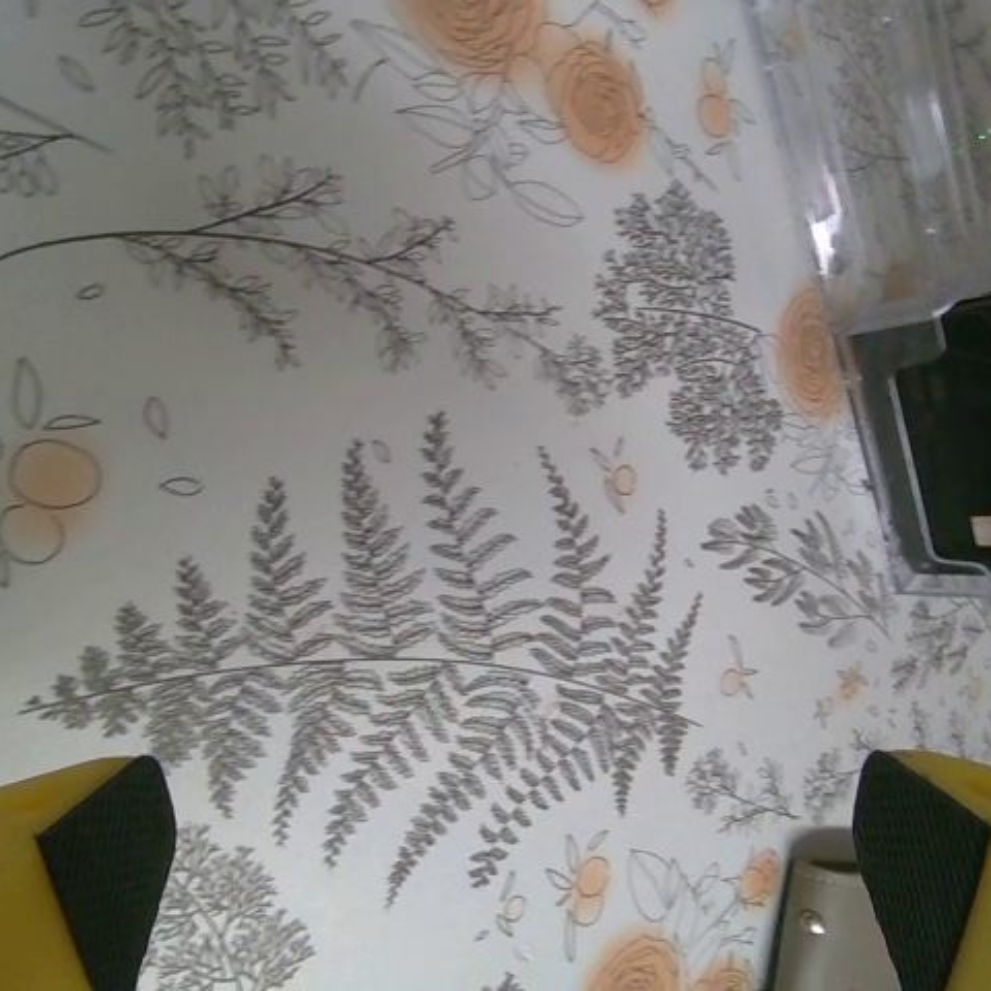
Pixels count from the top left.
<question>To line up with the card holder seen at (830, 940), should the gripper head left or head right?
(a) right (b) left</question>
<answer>a</answer>
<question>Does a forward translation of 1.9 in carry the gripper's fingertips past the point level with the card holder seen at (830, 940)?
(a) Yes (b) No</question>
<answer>b</answer>
